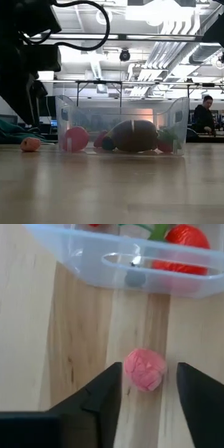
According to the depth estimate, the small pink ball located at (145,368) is one hundred twenty-eight millimetres from the camera.
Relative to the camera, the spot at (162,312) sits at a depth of one hundred fifty millimetres.
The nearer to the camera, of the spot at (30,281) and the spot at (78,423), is the spot at (78,423).
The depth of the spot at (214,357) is one hundred forty-seven millimetres.
